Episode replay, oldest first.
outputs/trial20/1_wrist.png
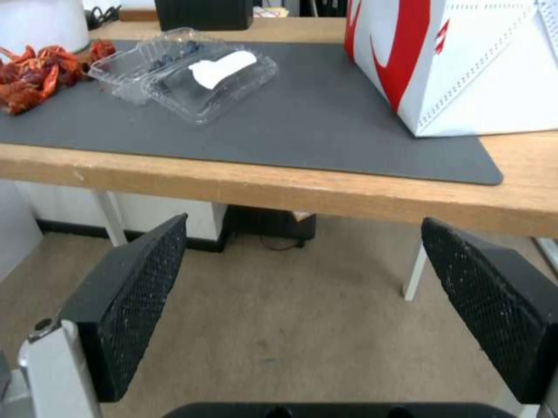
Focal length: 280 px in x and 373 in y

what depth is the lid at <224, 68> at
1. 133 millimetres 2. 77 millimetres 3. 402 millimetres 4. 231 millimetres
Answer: 3
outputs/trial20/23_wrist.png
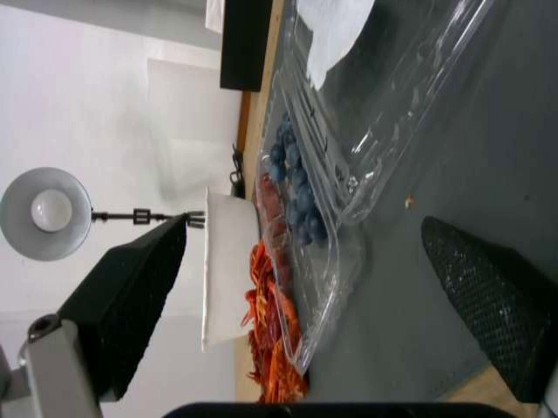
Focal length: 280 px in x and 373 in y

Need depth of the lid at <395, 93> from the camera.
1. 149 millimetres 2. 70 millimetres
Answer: 1
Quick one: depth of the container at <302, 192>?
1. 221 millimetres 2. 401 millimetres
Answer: 1
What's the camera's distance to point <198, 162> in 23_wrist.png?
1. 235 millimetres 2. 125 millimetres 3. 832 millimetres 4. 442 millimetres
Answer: 3
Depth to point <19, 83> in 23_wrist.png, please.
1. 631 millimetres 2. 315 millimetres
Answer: 1
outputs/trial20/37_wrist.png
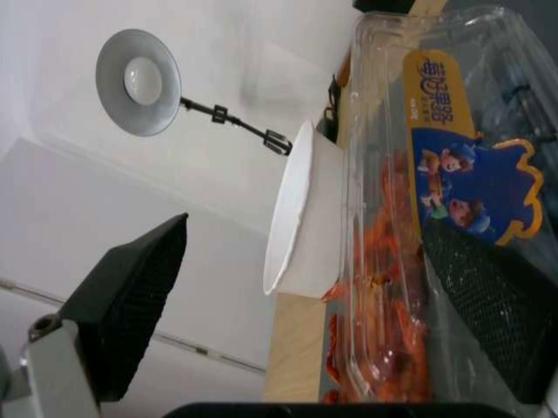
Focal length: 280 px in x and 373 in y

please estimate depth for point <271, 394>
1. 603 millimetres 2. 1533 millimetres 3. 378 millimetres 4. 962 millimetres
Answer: 1
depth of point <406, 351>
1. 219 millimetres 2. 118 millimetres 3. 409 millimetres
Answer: 1
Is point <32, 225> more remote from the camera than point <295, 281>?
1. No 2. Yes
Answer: 2
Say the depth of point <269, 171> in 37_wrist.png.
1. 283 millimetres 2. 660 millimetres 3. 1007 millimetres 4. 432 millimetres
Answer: 3
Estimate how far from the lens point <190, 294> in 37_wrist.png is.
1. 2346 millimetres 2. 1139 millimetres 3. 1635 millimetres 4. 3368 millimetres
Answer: 2
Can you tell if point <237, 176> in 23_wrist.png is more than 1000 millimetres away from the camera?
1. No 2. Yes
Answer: 1
